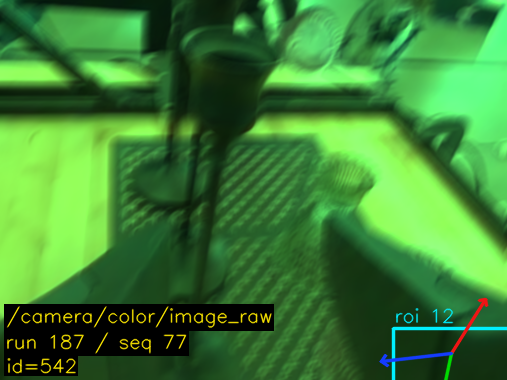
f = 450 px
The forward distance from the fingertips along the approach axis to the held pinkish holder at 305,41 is 41.1 cm.
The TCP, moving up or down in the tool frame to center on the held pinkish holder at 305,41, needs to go 0.1 cm up.
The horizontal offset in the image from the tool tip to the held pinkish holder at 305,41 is 9.2 cm to the right.
